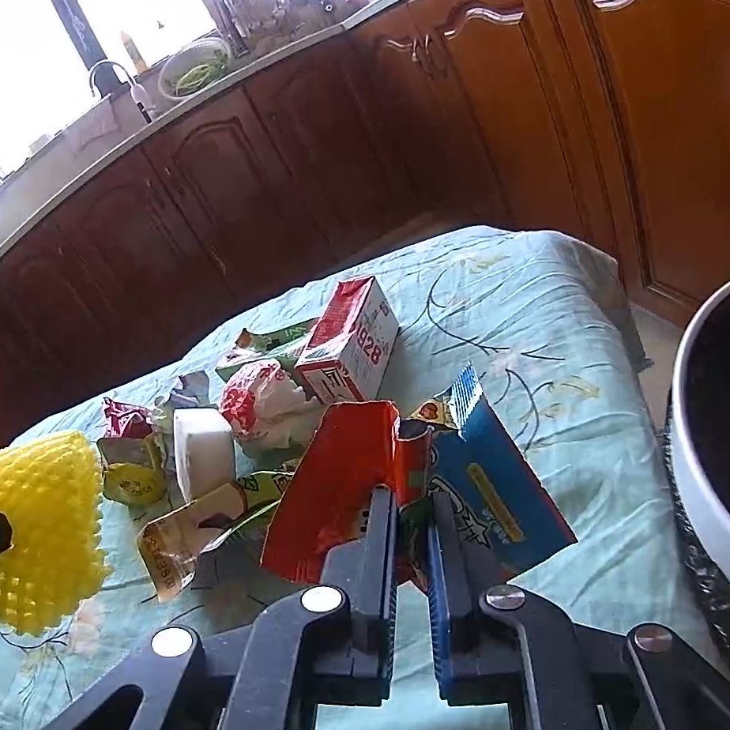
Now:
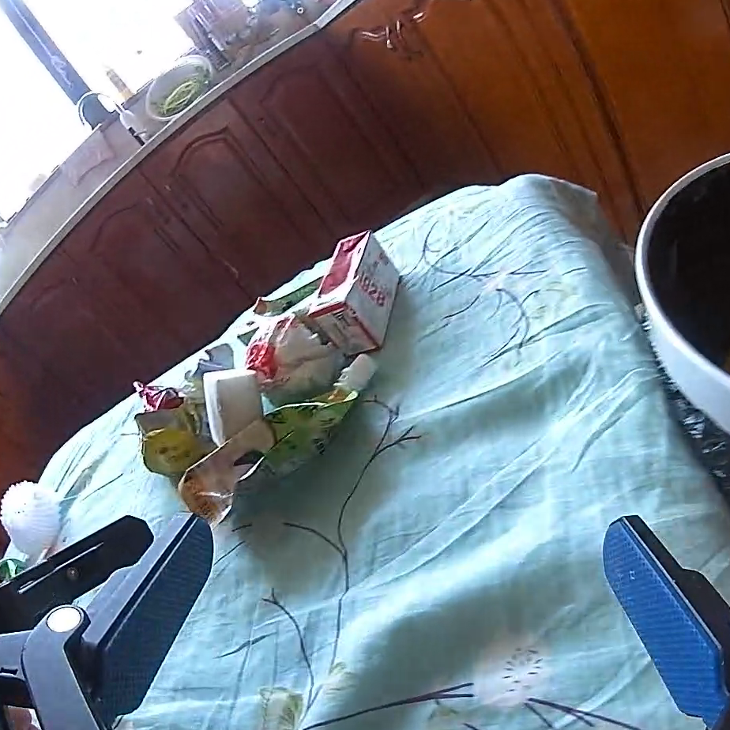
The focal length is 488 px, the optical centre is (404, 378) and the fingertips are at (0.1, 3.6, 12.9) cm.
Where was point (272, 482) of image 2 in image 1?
[238, 546]
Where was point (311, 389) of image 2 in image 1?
[290, 448]
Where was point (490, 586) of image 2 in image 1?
[471, 725]
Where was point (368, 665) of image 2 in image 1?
out of view
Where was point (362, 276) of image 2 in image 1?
[359, 328]
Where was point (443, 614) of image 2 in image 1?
out of view
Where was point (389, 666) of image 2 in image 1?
out of view
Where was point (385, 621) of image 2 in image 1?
out of view
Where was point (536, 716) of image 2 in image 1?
out of view
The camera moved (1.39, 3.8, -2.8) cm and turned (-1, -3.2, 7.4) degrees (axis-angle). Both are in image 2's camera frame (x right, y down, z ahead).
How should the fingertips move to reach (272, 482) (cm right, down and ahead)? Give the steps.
Same point in image 1: (238, 546)
Lens distortion: too large to triangulate
Depth by eye ~ 29.1 cm
Right of the camera ~ -8.2 cm
Down from the camera ~ 6.5 cm
Offset = (right, down, depth) - fingertips = (-8.2, 6.5, 29.1) - (0.1, 3.6, 12.9) = (-8.3, 2.9, 16.2) cm
Between the fingers? no
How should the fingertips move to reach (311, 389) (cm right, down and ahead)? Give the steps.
Same point in image 1: (290, 448)
Lens distortion: small
Without the rotation = (290, 448) rotated by (1, 3.2, -7.4) degrees = (328, 451)
Shift in y = 451 - 389 = 62 px
Pixels from centre = 451 - 378 = 73 px
Depth = (focal length * move down - pixels from centre * move ahead) / shift = (488 * 3.8 - 73 * (-2.8)) / 62 = (1854.4 - (-204.4)) / 62 = 2058.8 / 62 = 33.2 cm
Right of the camera = (x - centre x) * depth / focal length = (311 - 404) * 33.2 / 488 = -6.3 cm
Down from the camera = (y - centre y) * depth / focal length = (389 - 378) * 33.2 / 488 = 0.7 cm
Offset = (right, down, depth) - fingertips = (-6.3, 0.7, 33.2) - (0.1, 3.6, 12.9) = (-6.4, -2.9, 20.3) cm
Between the fingers? no
